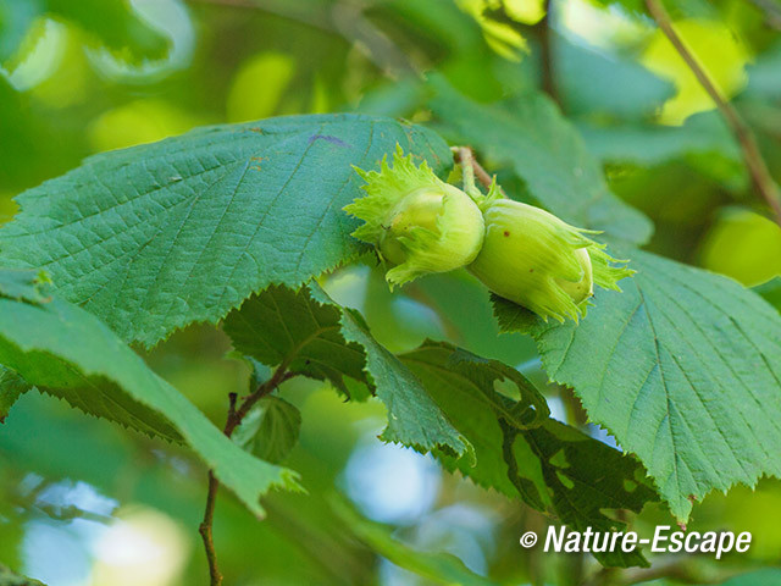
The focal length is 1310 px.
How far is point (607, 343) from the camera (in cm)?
26.6
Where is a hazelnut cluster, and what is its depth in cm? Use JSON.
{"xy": [481, 238], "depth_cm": 25.2}
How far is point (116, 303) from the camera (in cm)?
25.4
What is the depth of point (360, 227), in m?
0.254
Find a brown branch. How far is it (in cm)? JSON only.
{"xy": [212, 479], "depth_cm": 27.1}
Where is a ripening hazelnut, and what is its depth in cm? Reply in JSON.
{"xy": [416, 220], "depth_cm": 24.6}
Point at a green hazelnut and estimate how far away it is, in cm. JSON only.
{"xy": [541, 260], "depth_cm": 24.7}
